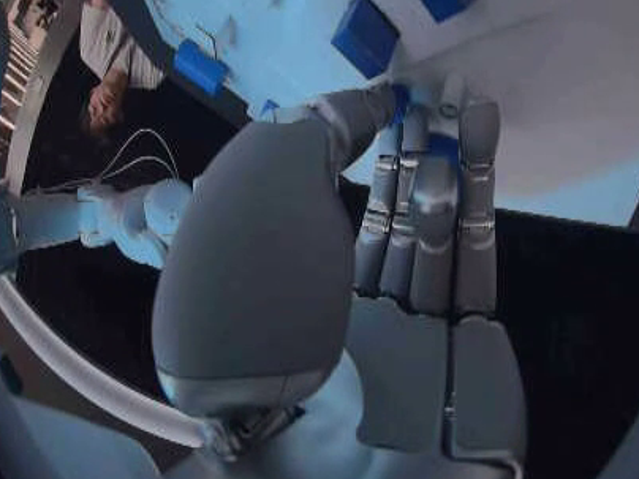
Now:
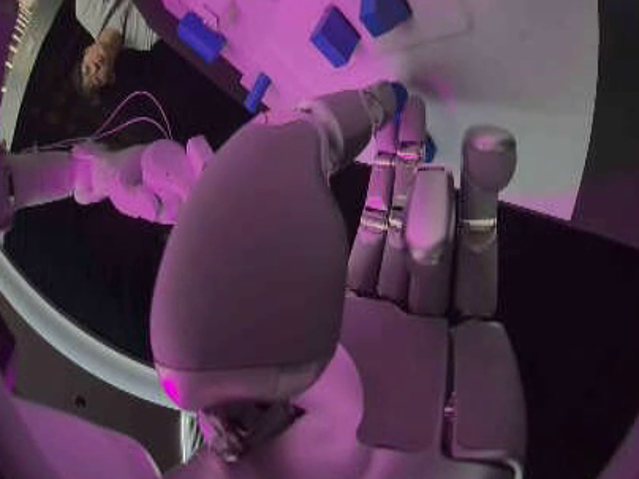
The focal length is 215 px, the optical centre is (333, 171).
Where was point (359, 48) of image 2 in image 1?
[400, 48]
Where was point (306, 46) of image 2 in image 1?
[324, 58]
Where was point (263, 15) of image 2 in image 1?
[266, 27]
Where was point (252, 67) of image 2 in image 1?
[257, 96]
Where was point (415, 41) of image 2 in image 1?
[480, 32]
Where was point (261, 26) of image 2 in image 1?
[265, 43]
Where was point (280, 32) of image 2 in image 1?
[289, 47]
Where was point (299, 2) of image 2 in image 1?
out of view
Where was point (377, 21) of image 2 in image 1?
out of view
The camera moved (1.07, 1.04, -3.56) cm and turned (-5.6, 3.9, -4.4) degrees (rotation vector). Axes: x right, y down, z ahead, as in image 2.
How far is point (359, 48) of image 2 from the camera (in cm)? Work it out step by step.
Match in image 1: (400, 48)
Lens distortion: too large to triangulate
Estimated depth ~ 12.2 cm
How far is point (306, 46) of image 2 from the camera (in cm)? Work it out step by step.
Match in image 1: (324, 58)
Lens distortion: too large to triangulate
Estimated depth ~ 15.1 cm
